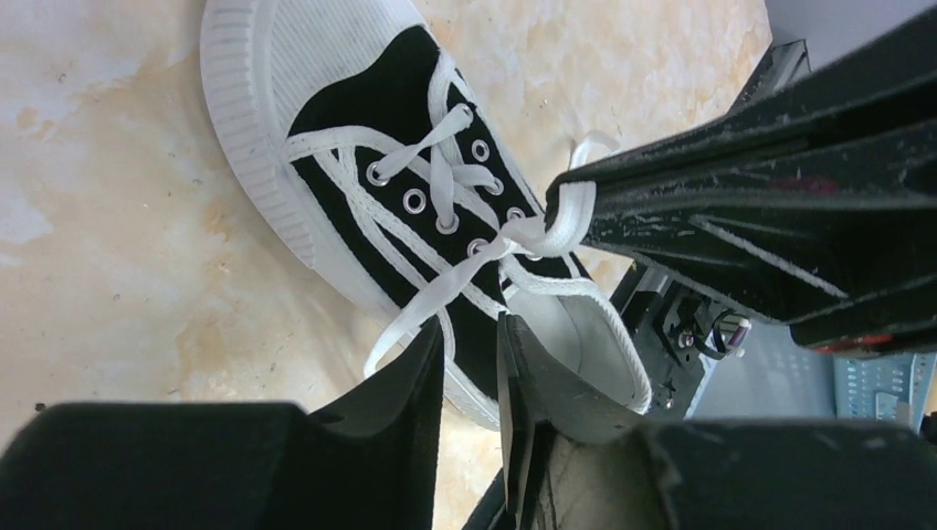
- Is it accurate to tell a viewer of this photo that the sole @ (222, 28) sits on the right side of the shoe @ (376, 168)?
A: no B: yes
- A: no
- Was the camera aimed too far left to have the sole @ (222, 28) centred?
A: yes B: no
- B: no
